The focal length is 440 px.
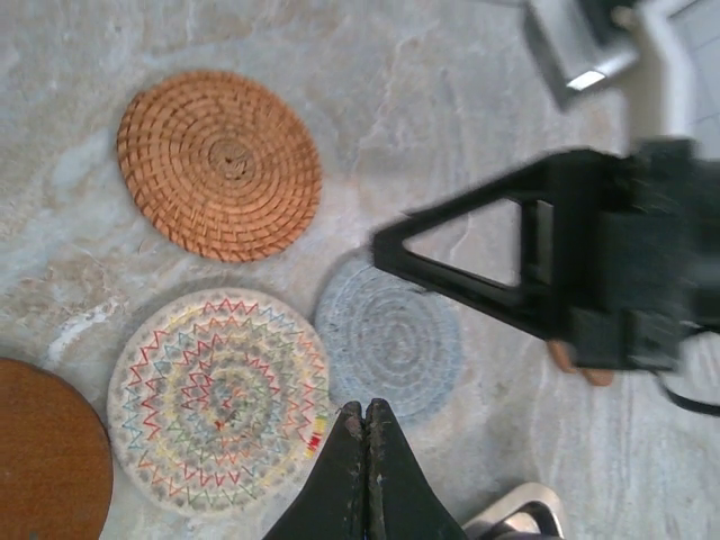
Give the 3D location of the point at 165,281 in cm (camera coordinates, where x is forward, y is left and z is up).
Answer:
(21.5, 9.4, -0.5)

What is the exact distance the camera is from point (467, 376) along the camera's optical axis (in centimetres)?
29.8

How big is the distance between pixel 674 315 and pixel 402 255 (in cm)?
9.5

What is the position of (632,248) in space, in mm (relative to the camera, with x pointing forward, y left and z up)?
(117, -74, 6)

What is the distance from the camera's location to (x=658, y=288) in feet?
0.38

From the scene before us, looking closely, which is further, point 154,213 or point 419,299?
point 419,299

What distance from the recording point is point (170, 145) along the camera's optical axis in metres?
0.22

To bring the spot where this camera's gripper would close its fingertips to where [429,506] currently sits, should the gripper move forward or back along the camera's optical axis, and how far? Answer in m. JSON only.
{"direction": "back", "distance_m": 0.039}

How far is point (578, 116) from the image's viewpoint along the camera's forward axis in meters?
0.42

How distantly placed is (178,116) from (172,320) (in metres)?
0.11

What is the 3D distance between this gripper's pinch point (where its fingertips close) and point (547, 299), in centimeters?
8.3

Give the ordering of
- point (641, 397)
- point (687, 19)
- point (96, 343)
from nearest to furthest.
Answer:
point (96, 343)
point (641, 397)
point (687, 19)

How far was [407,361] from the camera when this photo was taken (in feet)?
0.88

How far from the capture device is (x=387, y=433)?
0.08 meters

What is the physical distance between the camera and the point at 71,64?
21.2 cm

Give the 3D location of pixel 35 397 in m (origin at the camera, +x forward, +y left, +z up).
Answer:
(0.173, 0.128, -0.050)

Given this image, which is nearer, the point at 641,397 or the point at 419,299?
the point at 419,299

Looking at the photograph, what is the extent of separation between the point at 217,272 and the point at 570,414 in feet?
0.94

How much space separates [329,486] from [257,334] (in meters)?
0.17

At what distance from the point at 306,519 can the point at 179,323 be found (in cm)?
17.3

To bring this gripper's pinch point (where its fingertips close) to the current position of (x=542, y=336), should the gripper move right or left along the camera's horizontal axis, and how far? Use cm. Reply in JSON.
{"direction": "right", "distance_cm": 6.2}

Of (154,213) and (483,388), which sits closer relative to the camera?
(154,213)

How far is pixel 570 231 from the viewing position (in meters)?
0.14

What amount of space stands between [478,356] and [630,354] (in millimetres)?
188

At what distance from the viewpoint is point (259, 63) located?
0.26 m

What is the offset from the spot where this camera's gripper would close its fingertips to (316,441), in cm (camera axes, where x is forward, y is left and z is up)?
(12.9, 2.3, -5.4)

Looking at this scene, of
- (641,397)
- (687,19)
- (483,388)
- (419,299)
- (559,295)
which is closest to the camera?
(559,295)
